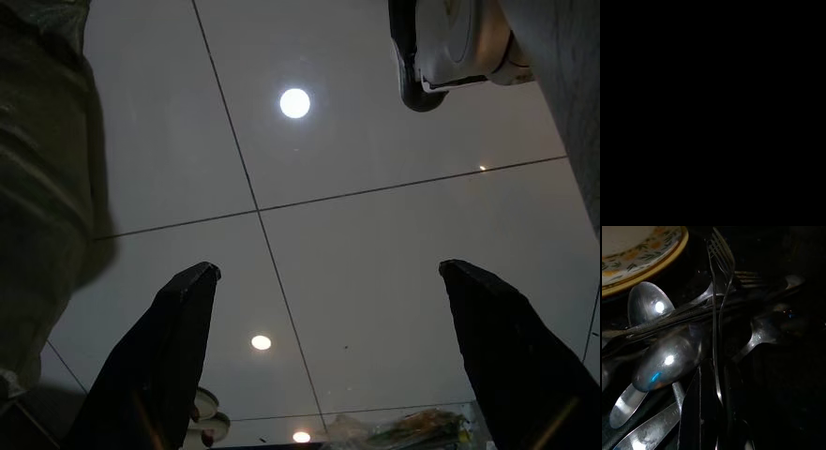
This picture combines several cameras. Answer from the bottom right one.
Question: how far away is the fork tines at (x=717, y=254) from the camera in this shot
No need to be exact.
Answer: 134 millimetres.

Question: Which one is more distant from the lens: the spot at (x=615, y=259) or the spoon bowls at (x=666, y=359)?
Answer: The spot at (x=615, y=259).

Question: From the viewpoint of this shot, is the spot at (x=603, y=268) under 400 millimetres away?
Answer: Yes.

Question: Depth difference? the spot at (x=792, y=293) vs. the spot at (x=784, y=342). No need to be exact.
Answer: 29 millimetres.

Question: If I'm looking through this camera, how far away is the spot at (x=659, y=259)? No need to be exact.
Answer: 182 millimetres.

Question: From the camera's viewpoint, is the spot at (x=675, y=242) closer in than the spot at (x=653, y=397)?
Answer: No.

